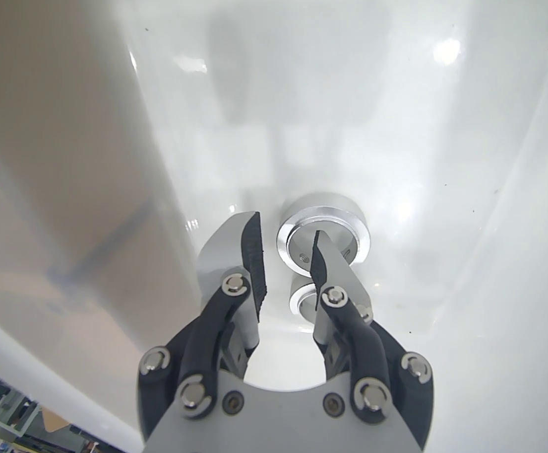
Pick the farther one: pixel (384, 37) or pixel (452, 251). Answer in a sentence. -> Looking at pixel (384, 37) and pixel (452, 251), the one further back is pixel (452, 251).
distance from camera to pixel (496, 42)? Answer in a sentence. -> Pixel (496, 42) has a depth from the camera of 7.9 cm.
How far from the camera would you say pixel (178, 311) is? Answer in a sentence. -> Pixel (178, 311) sits 14.8 cm from the camera.
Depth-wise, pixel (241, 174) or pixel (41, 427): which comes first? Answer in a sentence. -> Looking at pixel (241, 174) and pixel (41, 427), what sits nearer the lens is pixel (241, 174).
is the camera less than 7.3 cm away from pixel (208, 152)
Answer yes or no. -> No.
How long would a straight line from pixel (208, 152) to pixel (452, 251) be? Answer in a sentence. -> Taking depth into account, pixel (208, 152) and pixel (452, 251) are 14.5 cm apart.
